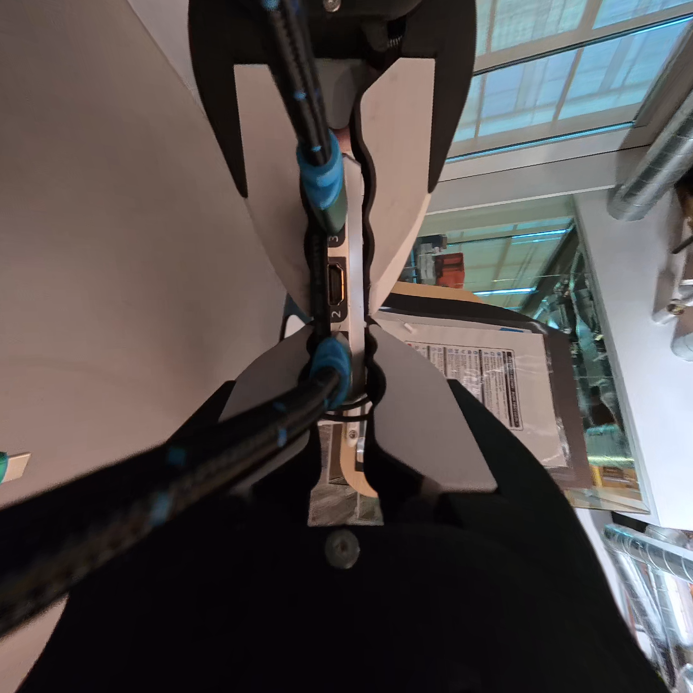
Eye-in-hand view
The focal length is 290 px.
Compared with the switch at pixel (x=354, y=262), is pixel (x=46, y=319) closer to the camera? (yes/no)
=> No
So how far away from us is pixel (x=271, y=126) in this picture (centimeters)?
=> ~10.3 centimeters
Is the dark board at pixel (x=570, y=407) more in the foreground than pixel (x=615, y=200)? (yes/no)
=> Yes
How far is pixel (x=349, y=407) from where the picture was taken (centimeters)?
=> ~11.4 centimeters
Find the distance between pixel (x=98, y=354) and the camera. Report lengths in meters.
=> ~0.223 meters
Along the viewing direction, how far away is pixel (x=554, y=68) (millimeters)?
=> ~2320 millimeters
